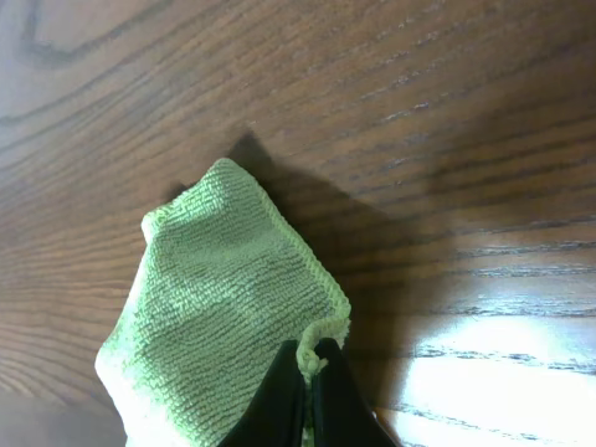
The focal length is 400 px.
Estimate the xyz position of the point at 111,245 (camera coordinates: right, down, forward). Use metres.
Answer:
(-0.109, 0.013, 0.237)

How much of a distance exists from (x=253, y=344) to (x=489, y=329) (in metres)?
0.072

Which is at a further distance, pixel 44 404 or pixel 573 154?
pixel 44 404

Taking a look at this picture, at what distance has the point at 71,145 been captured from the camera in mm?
240

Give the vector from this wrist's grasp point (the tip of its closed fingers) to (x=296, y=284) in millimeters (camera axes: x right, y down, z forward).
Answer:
(-2, -14, 41)

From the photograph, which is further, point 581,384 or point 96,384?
point 96,384

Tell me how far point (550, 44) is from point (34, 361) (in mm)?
435

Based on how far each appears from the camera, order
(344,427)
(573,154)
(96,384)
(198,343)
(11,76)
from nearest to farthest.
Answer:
(344,427) < (573,154) < (198,343) < (11,76) < (96,384)

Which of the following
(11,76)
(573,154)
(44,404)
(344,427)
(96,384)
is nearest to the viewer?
(344,427)

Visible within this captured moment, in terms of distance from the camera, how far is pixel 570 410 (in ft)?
0.356

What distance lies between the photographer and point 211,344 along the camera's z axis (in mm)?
130

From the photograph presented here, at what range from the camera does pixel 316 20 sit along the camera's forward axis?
129 mm

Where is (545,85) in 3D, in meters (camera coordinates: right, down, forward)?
(0.061, -0.034, 0.097)

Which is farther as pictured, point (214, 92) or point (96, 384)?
point (96, 384)

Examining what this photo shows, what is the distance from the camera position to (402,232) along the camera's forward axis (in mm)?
127

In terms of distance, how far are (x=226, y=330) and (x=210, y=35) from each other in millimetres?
112

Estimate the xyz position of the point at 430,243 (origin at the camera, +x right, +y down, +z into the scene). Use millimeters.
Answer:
(41, 6, 123)

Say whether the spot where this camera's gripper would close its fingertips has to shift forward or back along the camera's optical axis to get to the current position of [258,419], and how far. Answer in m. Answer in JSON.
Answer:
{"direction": "back", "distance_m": 0.035}

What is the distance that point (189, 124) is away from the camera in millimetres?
175

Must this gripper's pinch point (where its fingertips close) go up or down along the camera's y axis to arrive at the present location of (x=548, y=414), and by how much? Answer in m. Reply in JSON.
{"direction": "down", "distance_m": 0.020}

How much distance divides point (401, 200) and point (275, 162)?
0.169 feet

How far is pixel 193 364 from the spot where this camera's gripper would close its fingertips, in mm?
49

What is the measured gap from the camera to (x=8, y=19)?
254 millimetres

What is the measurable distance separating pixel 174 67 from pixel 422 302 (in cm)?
13.9

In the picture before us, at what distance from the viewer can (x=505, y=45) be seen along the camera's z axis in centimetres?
10.0

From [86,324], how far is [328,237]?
0.218 m

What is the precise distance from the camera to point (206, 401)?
0.400 feet
